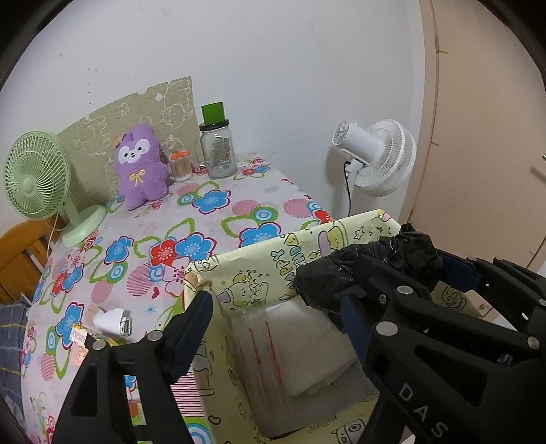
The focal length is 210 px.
Compare the depth of the spot at (304, 183) and the cotton swab holder at (180, 167); which is closer to the camera? Answer: the cotton swab holder at (180, 167)
Estimate, in the real 3D scene, the distance from the floral tablecloth at (205, 219) to the spot at (310, 210). Answer: 7.5 inches
The black plastic bag at (345, 277) and the green cap at (213, 114): which is further from the camera? Answer: the green cap
I'm trying to figure out how much farther back the spot at (314, 97) is than the purple plush toy at (140, 167). Any idea? Answer: 7.1 inches
Which is at less depth: the box at (246, 263) or the floral tablecloth at (205, 219)? Answer: the box
